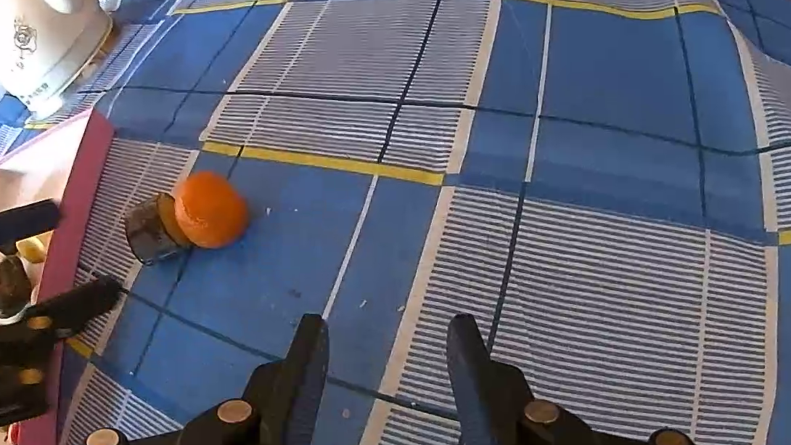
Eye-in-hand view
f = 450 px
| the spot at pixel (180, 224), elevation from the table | 1.0 inches. |
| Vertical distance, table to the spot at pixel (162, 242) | 0.9 inches. |
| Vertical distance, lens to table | 7.5 inches. |
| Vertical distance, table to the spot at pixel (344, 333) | 0.0 inches. |
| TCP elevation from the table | 2.5 inches. |
